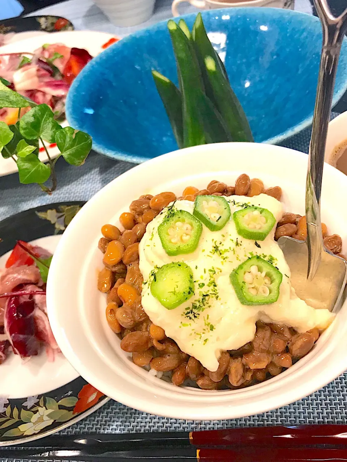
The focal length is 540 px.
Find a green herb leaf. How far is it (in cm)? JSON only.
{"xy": [39, 124], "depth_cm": 37.8}
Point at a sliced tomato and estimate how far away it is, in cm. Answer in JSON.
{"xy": [76, 64], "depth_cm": 52.1}
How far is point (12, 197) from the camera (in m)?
0.460
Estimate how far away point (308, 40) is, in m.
0.444
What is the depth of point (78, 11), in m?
0.632
